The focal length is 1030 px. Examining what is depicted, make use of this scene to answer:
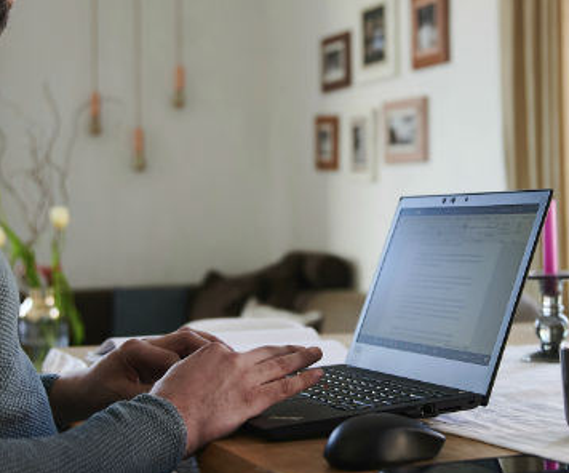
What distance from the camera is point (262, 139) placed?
597 cm

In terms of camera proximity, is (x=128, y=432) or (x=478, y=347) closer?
(x=128, y=432)

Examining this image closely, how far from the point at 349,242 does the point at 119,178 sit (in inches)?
53.8

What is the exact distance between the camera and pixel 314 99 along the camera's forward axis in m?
5.43

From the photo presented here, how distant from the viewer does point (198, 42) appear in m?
5.79

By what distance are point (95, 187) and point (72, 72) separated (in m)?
0.63

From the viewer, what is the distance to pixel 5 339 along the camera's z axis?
0.94 m

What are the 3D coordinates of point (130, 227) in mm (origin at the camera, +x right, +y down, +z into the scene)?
(-843, -48, 5630)

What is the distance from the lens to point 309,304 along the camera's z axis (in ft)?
15.8

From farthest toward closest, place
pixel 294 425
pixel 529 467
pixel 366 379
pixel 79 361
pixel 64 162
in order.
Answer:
pixel 64 162
pixel 79 361
pixel 366 379
pixel 294 425
pixel 529 467

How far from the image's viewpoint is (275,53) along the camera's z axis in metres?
5.86

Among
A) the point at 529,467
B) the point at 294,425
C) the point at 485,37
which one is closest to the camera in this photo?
the point at 529,467

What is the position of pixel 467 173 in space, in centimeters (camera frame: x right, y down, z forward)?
(74, -25, 411)

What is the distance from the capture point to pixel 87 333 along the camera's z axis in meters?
5.21

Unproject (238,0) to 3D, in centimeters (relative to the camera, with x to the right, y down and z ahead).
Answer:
(-26, -135, 589)

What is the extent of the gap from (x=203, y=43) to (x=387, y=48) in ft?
4.94

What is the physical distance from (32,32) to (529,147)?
2.90m

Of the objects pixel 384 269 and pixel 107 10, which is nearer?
pixel 384 269

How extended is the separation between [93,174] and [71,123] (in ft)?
0.97

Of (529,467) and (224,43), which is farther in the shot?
(224,43)

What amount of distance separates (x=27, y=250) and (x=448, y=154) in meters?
1.76

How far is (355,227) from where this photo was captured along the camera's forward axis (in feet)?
16.5

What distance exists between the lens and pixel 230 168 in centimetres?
588
